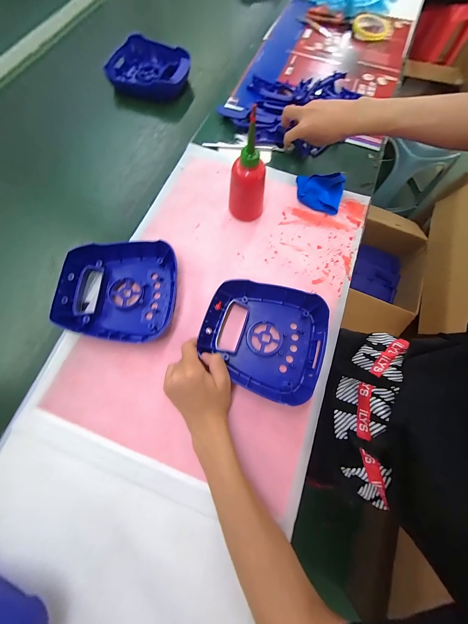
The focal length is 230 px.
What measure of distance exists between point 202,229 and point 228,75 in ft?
1.910

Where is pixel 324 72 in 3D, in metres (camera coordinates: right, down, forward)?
(0.237, -0.627, 0.595)

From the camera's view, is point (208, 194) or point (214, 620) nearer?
point (214, 620)

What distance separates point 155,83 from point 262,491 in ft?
2.689

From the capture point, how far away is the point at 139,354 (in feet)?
1.182

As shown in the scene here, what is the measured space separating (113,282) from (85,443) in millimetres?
241

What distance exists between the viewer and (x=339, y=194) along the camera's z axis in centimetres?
46.1

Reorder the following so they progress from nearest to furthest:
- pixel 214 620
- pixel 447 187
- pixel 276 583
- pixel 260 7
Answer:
pixel 276 583, pixel 214 620, pixel 260 7, pixel 447 187

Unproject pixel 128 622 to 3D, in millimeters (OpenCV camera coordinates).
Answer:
(-120, 355, 260)

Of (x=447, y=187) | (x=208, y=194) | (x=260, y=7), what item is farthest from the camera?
(x=447, y=187)

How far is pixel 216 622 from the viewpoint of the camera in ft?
0.894

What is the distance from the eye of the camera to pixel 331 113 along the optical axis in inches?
16.01

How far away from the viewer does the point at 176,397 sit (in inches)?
11.47

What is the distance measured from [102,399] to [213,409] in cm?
17.2

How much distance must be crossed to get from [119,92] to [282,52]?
0.467 meters

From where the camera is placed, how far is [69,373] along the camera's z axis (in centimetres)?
34.7

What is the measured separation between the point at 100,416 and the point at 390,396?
17.69 inches

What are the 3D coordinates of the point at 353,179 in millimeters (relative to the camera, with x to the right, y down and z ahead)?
(259, -287, 492)

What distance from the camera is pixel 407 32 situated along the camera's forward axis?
2.237 feet

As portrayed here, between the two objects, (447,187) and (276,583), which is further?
(447,187)

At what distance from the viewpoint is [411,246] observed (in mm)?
1023

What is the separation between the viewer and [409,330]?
860mm
